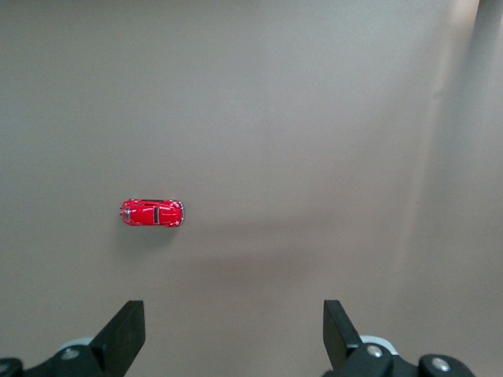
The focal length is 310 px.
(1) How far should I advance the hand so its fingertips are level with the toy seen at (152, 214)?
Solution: 13.7 inches
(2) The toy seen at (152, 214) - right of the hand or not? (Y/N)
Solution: N
